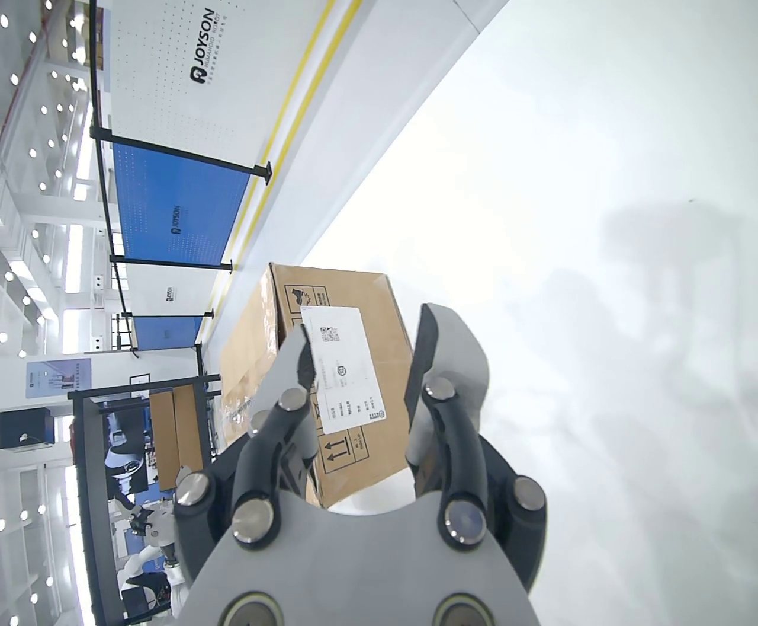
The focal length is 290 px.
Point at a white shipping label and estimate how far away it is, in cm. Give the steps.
Position in the image: (348, 394)
Endpoints: (333, 307), (355, 427)
Apparent size = √((355 - 333)² + (427 - 307)²) = 122 px
True size ≈ 13.0 cm
Depth = focal length · true size / apparent size = 290 · 13.0 / 122 = 30.9 cm
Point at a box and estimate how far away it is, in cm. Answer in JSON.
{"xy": [372, 450], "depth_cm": 29.0}
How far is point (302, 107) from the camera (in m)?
1.742
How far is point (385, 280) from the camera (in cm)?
40.0
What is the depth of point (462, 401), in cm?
8.6
